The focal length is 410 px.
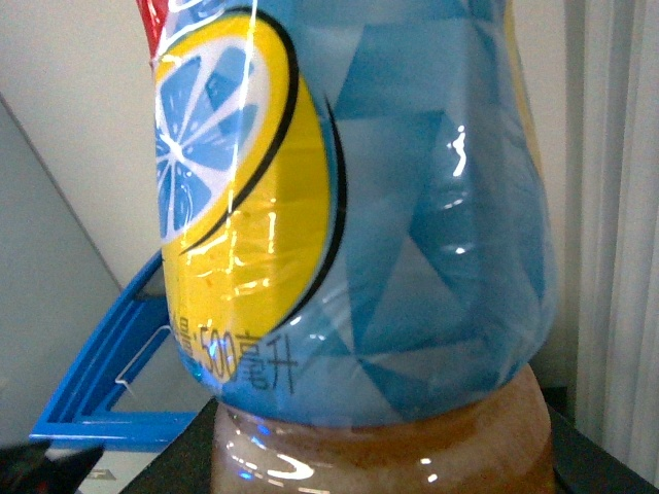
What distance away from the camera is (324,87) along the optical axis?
67 millimetres

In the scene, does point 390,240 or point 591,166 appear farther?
point 591,166

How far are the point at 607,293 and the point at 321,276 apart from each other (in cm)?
65.7

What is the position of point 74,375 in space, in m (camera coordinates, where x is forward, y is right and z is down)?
(0.594, -0.373, 0.180)

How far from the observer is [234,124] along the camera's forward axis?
0.07m

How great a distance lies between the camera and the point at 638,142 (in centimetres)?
44.6

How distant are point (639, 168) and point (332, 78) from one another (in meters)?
0.53

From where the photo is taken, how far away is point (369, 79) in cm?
6.8

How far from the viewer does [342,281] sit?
0.220 feet

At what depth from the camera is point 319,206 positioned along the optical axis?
6.8 cm

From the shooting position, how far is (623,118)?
461 millimetres

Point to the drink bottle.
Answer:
(412, 257)

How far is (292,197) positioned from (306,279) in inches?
0.54

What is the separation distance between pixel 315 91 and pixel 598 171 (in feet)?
1.95

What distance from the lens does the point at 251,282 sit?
0.225ft

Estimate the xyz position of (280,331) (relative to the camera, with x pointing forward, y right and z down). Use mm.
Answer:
(68, -8, 13)

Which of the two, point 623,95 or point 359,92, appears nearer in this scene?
point 359,92
